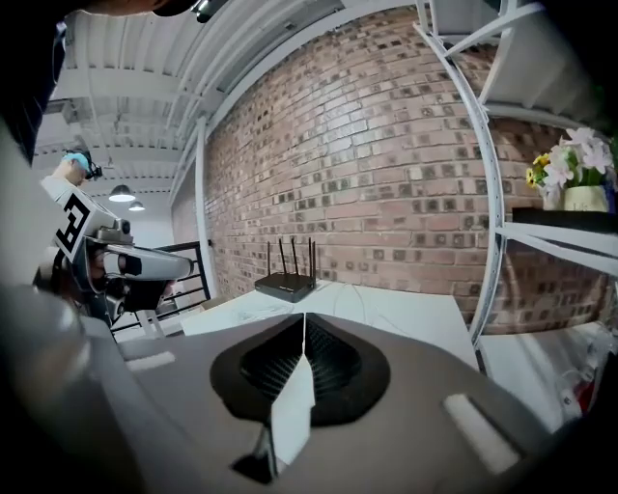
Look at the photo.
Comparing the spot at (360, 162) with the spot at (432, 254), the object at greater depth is the spot at (360, 162).
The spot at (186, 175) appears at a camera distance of 225.5 centimeters.
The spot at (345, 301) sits 50.1 centimeters from the camera.
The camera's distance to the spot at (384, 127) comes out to 44.3 centimeters.
